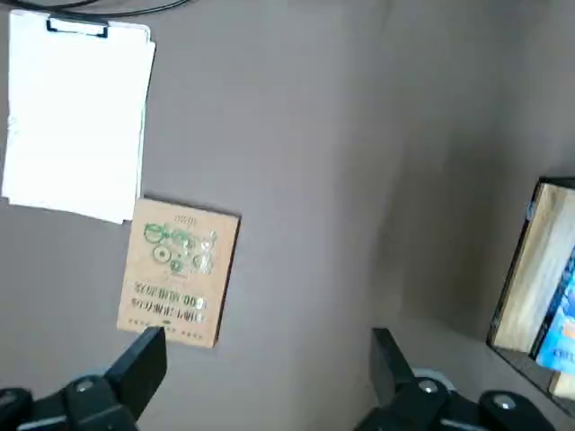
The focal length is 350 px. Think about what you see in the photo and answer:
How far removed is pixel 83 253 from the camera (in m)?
0.59

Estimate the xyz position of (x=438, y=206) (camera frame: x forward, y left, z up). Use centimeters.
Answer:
(57.4, -24.8, 2.4)

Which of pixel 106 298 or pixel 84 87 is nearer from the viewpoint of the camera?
pixel 84 87

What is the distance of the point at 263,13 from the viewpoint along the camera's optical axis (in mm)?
539

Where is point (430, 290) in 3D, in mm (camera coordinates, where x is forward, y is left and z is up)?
(593, -242, -120)

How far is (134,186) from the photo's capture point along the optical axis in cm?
57.6

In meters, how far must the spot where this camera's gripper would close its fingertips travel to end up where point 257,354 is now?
0.50

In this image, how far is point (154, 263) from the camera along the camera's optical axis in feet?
1.90

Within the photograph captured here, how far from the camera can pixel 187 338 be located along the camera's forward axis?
0.60 metres

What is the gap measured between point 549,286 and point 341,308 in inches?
13.63

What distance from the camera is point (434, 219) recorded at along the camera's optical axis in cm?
57.7

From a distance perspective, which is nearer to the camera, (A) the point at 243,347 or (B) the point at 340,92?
(B) the point at 340,92

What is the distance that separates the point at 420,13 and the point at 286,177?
32.7 cm

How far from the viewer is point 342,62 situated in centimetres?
54.7

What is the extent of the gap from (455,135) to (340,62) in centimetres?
21.7

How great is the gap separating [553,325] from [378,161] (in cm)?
33.2

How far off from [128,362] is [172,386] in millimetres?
594

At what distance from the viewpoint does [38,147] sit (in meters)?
0.57

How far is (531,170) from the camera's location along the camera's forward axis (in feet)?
1.85

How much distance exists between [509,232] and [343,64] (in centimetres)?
39.0

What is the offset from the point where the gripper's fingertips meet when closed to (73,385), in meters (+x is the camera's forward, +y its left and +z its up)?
(-0.060, 0.052, 0.005)

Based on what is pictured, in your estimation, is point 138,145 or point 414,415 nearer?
point 414,415

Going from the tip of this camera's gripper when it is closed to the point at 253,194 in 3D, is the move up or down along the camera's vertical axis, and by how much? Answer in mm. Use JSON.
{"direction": "up", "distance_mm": 94}

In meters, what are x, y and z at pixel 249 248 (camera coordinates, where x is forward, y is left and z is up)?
(0.588, 0.067, -0.047)

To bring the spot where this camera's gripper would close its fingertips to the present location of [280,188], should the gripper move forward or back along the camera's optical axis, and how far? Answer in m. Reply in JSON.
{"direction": "forward", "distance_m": 0.419}
